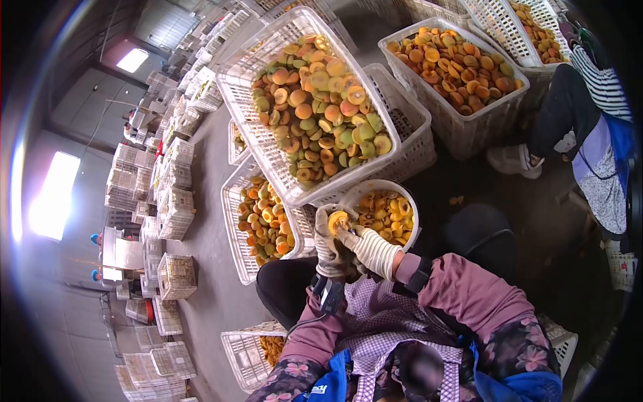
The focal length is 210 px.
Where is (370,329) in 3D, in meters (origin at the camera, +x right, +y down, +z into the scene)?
(0.088, 0.267, 0.381)

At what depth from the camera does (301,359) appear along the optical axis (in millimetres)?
294

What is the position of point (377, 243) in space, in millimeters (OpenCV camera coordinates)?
(80, 63, 335)

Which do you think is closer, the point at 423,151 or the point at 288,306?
the point at 288,306

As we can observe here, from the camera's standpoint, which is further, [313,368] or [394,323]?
[394,323]

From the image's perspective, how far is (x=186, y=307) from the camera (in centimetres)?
156.4

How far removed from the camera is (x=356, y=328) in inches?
16.23

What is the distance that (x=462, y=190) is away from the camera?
2.725 feet

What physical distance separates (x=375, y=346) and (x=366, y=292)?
183 mm

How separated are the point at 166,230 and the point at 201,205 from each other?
56.4 cm

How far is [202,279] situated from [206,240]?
335mm

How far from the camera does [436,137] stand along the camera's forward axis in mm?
760

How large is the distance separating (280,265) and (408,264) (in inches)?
12.23

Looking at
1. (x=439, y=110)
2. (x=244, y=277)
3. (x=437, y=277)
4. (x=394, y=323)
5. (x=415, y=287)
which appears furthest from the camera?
(x=244, y=277)

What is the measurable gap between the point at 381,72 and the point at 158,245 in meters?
3.424

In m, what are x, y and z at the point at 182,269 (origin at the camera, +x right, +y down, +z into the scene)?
(-1.332, 0.574, 1.442)

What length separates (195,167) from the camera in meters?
1.932

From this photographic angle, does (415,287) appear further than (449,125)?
No

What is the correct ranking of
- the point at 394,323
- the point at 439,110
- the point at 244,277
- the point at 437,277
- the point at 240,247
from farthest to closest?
1. the point at 240,247
2. the point at 244,277
3. the point at 439,110
4. the point at 394,323
5. the point at 437,277

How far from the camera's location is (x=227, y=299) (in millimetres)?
1174

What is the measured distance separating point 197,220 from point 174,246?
750 millimetres

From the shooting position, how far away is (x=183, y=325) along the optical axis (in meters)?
1.654

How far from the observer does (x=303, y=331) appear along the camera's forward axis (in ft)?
1.175
